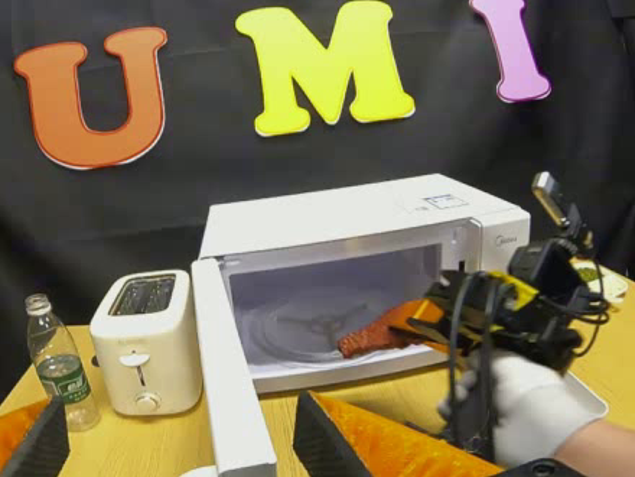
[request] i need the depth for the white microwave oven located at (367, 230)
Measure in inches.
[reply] about 20.6 in
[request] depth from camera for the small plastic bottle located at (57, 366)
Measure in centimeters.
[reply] about 44.9 cm
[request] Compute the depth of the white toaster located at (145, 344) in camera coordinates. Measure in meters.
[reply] about 0.489 m
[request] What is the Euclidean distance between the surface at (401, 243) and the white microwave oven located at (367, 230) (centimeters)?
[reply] about 4.3 cm
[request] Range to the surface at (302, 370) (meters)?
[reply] about 0.572 m
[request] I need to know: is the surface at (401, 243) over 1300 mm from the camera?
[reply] no
